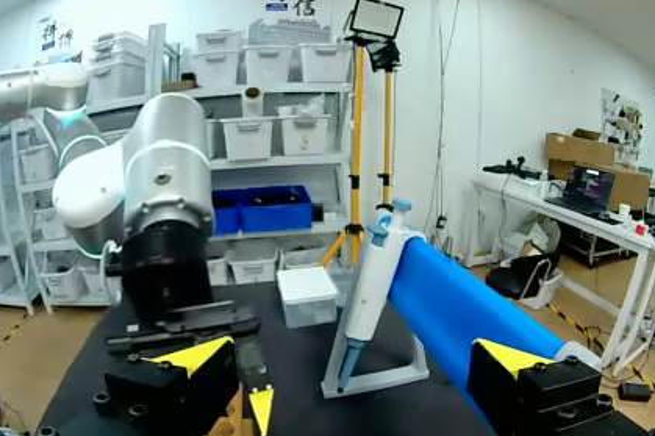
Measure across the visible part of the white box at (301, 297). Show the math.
Real span ≈ 10.3 cm
Edge pixels: (282, 300), (336, 292)
Apparent span = √((336 - 282)² + (300 - 292)²) = 55 px
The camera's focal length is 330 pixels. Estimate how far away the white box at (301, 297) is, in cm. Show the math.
Depth = focal length · real span / apparent span = 330 · 10.3 / 55 = 61.8 cm
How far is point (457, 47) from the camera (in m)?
2.392
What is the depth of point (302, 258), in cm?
219.8
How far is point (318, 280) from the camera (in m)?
0.662
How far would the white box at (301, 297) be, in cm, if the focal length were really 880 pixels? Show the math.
Depth = focal length · real span / apparent span = 880 · 10.3 / 55 = 164.8 cm
